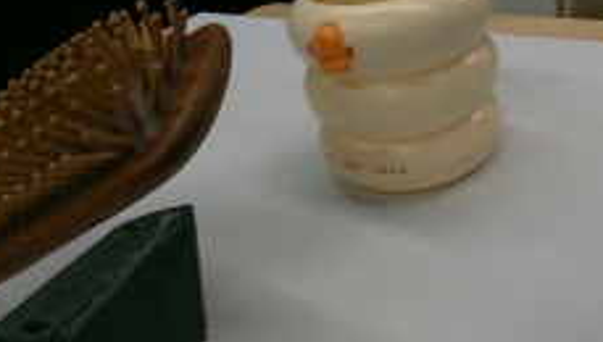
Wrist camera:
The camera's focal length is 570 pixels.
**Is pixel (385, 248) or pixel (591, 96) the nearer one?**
Pixel (385, 248).

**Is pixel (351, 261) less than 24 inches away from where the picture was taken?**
Yes.

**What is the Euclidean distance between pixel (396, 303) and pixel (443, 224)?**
2.1 inches.

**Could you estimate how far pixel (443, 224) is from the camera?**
10.5 inches.

